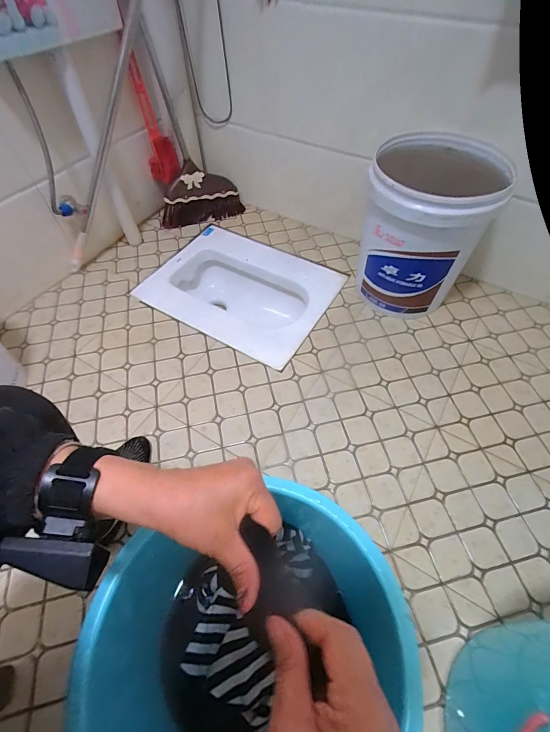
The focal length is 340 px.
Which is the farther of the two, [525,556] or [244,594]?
[525,556]

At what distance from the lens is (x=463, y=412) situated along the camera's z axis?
2.703ft

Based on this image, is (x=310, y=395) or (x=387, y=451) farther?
(x=310, y=395)

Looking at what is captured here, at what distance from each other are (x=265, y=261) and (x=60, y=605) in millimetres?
1035

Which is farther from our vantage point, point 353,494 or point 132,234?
point 132,234

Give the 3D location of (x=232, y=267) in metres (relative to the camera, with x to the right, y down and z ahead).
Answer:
(-0.153, -0.358, 1.232)

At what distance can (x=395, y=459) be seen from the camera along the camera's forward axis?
76.0 centimetres

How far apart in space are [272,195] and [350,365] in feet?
2.997

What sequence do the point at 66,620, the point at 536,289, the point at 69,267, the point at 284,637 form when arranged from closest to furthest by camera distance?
the point at 284,637, the point at 66,620, the point at 536,289, the point at 69,267

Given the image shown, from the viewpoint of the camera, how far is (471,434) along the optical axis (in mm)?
793

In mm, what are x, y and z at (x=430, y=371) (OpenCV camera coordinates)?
(405, 15, 886)

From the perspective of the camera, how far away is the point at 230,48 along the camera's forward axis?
44.47 inches

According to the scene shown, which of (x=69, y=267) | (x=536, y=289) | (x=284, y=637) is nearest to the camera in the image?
(x=284, y=637)

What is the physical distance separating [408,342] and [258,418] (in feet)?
1.535

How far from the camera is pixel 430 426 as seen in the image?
80.5cm

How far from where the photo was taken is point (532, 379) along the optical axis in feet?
2.859

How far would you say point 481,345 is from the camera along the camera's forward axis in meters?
0.928

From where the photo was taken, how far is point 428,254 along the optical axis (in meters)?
0.810

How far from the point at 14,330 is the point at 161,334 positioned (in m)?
0.448

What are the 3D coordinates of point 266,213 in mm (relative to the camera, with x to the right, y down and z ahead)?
(-34, -589, 1315)

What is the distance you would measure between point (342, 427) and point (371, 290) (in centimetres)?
44.6

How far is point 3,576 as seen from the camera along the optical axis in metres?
0.663
